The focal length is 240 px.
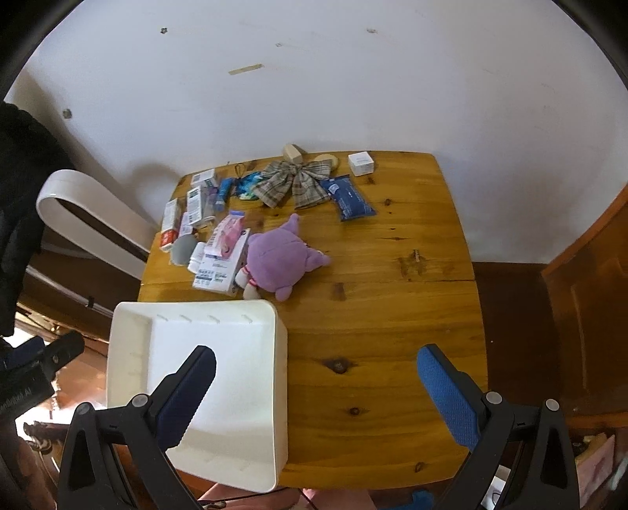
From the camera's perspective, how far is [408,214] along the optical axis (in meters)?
0.439

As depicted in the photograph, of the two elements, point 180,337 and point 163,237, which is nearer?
point 180,337

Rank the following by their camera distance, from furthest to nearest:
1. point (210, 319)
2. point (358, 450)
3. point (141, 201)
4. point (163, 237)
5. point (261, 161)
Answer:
1. point (141, 201)
2. point (261, 161)
3. point (163, 237)
4. point (210, 319)
5. point (358, 450)

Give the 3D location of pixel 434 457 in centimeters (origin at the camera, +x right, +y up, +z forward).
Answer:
(18.1, -28.3, 26.4)

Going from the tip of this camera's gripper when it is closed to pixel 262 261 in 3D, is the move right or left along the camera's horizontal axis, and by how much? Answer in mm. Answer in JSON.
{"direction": "left", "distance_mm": 85}

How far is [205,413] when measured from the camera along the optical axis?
325 millimetres

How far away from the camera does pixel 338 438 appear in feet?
0.994

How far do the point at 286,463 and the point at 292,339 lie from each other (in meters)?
0.207

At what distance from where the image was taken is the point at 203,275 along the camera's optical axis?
407 millimetres

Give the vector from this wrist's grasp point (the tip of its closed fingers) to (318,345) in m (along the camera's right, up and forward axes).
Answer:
(0.000, -0.073, 0.236)

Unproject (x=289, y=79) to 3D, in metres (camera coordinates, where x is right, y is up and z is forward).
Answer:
(-0.055, 0.371, 0.348)

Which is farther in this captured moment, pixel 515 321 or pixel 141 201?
pixel 515 321

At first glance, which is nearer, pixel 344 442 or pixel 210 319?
pixel 344 442

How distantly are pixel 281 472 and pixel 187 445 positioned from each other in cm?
17.2

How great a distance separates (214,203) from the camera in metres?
0.481

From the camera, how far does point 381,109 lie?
0.391 metres

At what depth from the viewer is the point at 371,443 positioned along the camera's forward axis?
0.293 meters

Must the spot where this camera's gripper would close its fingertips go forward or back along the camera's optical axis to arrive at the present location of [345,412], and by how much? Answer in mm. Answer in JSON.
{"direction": "forward", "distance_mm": 190}

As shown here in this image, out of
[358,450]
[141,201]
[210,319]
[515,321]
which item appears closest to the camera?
[358,450]

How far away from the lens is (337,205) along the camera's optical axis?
1.451ft

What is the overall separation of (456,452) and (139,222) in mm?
837

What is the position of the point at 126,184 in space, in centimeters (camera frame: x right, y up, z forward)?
(-67.9, 32.4, 61.9)

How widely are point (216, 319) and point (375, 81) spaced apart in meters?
0.520

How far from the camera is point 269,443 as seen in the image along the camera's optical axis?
0.300 metres

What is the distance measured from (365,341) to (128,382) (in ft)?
1.472

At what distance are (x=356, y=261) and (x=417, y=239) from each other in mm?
123

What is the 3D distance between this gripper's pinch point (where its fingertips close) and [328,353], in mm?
245
